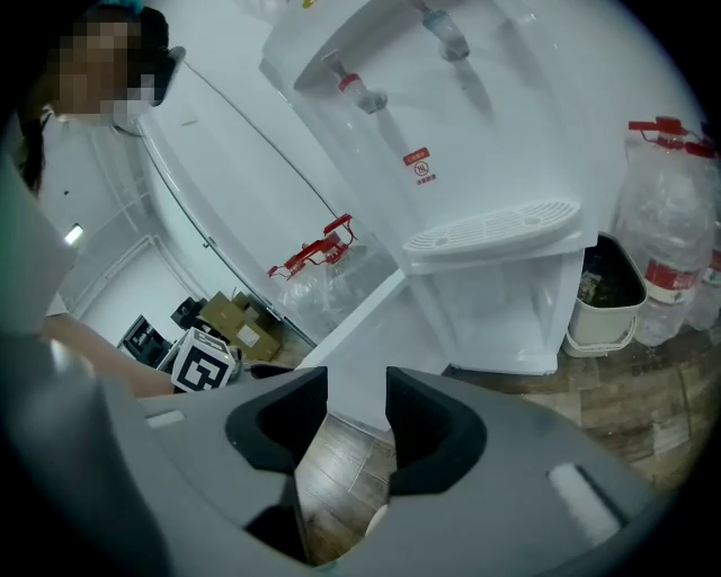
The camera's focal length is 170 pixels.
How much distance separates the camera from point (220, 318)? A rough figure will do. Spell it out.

One hundred three centimetres

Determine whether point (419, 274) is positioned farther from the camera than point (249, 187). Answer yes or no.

No

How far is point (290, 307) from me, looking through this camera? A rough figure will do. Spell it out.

Sixty-six centimetres

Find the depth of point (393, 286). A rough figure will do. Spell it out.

Thirty-one centimetres

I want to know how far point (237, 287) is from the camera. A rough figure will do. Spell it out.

One hundred eighty-one centimetres

